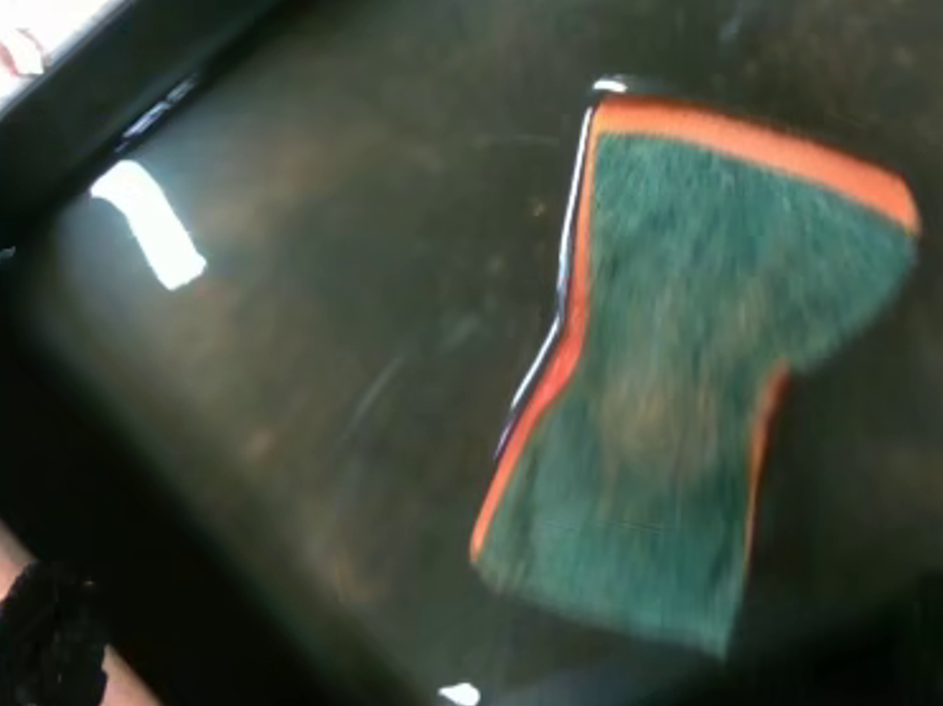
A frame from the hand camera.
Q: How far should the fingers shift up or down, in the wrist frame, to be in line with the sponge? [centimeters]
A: 2.8 centimeters up
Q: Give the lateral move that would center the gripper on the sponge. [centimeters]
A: 3.8 centimeters to the right
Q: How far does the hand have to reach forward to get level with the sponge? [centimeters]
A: 5.0 centimeters
